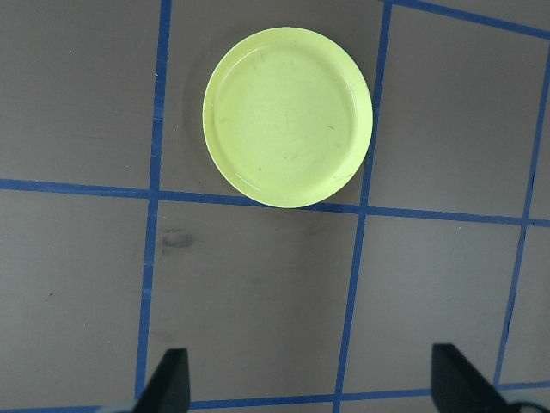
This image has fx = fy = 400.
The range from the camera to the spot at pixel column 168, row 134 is 40.6 cm.
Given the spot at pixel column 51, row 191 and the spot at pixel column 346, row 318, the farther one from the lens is the spot at pixel column 346, row 318.
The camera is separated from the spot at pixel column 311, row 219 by 45.8 cm.
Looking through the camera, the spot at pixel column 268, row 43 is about 41.0 cm away.
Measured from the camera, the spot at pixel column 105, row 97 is 38.7 cm away.
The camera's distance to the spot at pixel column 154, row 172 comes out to 40.9 cm.
